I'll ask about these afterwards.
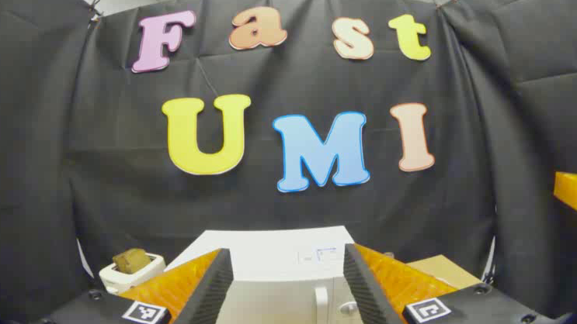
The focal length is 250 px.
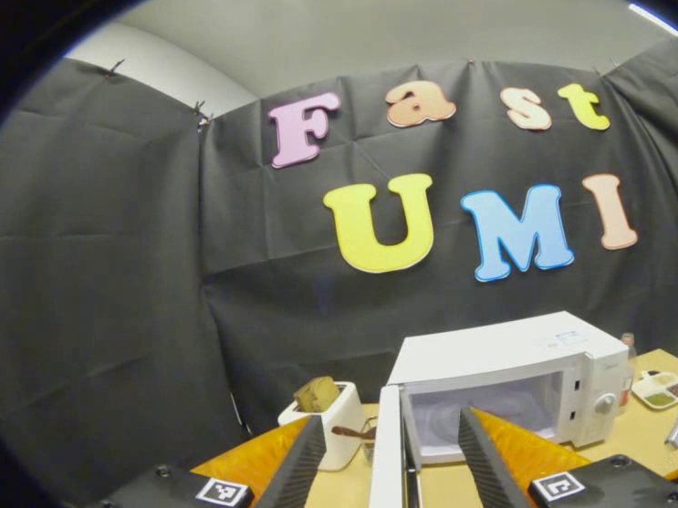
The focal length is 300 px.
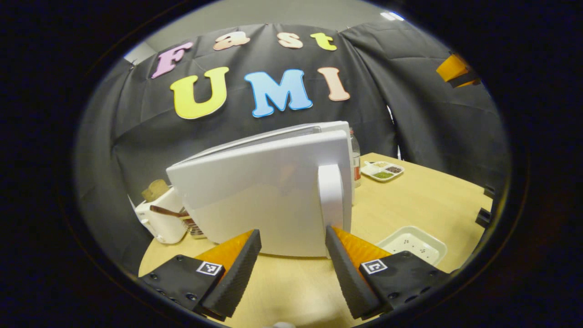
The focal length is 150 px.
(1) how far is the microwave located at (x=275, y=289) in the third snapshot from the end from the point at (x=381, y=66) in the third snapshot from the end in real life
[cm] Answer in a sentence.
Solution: The real-world distance between the point at (x=381, y=66) in the third snapshot from the end and the microwave located at (x=275, y=289) in the third snapshot from the end is approximately 105.3 centimetres.
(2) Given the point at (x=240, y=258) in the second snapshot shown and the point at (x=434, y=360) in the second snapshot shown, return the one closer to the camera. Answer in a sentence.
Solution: Of the point at (x=240, y=258) in the second snapshot shown and the point at (x=434, y=360) in the second snapshot shown, the camera is closer to the point at (x=434, y=360) in the second snapshot shown.
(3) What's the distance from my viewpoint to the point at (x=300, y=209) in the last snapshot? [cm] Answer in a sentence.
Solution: The z-distance from the camera to the point at (x=300, y=209) in the last snapshot is 18.6 centimetres.
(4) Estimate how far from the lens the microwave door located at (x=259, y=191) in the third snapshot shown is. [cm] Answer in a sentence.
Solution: Looking through the camera, the microwave door located at (x=259, y=191) in the third snapshot shown is about 18.7 centimetres away.
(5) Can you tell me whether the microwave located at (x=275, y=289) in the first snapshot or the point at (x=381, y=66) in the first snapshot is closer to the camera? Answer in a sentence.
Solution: Looking at the microwave located at (x=275, y=289) in the first snapshot and the point at (x=381, y=66) in the first snapshot, what sits nearer the lens is the microwave located at (x=275, y=289) in the first snapshot.
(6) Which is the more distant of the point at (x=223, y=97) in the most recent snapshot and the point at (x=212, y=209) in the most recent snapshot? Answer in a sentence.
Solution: Comparing how far the point at (x=223, y=97) in the most recent snapshot and the point at (x=212, y=209) in the most recent snapshot are from the camera, the farther is the point at (x=223, y=97) in the most recent snapshot.
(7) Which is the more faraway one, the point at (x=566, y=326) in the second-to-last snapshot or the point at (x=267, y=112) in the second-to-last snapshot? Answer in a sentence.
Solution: As for the point at (x=566, y=326) in the second-to-last snapshot and the point at (x=267, y=112) in the second-to-last snapshot, the farther away is the point at (x=267, y=112) in the second-to-last snapshot.
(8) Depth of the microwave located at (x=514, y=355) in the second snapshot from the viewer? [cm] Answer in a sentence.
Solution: The scene depth at the microwave located at (x=514, y=355) in the second snapshot is 41.8 centimetres.
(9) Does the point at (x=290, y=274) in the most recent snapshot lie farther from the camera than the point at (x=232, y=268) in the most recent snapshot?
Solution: yep
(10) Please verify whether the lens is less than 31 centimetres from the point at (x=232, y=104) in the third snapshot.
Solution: nope
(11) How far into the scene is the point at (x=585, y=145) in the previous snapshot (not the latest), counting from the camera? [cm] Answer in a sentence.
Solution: The camera sees the point at (x=585, y=145) in the previous snapshot (not the latest) at a depth of 75.4 centimetres.
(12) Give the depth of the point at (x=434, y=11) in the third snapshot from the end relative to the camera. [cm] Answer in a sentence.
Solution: The point at (x=434, y=11) in the third snapshot from the end is at a depth of 102.1 centimetres.
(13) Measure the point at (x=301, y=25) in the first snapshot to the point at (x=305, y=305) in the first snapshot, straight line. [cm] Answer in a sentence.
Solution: The point at (x=301, y=25) in the first snapshot and the point at (x=305, y=305) in the first snapshot are 117.3 centimetres apart.
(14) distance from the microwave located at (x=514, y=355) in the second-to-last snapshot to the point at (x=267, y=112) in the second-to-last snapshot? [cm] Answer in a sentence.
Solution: distance from the microwave located at (x=514, y=355) in the second-to-last snapshot to the point at (x=267, y=112) in the second-to-last snapshot is roughly 130.7 centimetres
